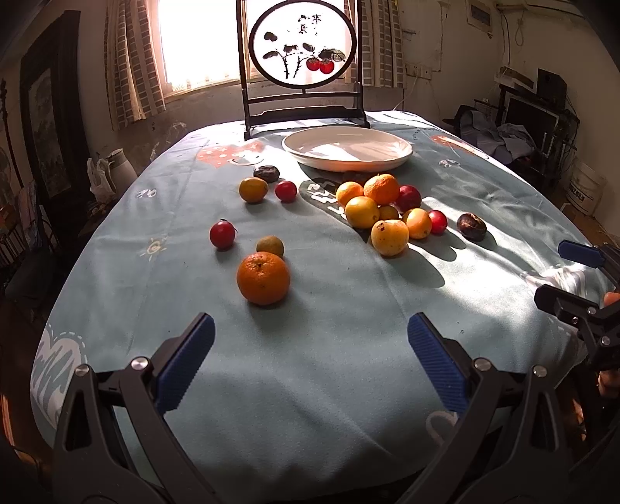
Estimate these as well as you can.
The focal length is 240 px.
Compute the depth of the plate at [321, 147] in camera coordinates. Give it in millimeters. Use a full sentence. From where the picture was taken, the plate at [321, 147] is about 477 mm away.
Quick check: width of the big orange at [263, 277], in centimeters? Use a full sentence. In reality, the big orange at [263, 277] is 4.4 cm wide.
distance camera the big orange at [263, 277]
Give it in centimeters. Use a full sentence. In this image, the depth of the big orange at [263, 277] is roughly 18.3 cm.
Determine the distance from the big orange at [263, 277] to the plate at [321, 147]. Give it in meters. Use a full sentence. The 3D distance between the big orange at [263, 277] and the plate at [321, 147] comes to 0.380 m.
